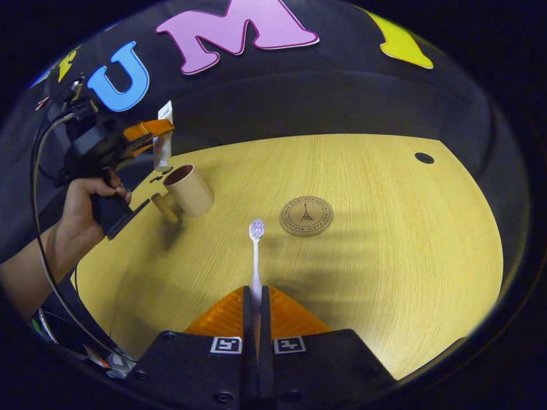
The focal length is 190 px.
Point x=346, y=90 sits 13.8 in from the camera.
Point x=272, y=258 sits 10.1 in from the camera.
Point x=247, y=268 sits 10.0 in from the camera.
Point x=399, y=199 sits 11.1 in from the camera.
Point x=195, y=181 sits 12.9 in from the camera.
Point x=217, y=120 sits 19.8 in from the camera.
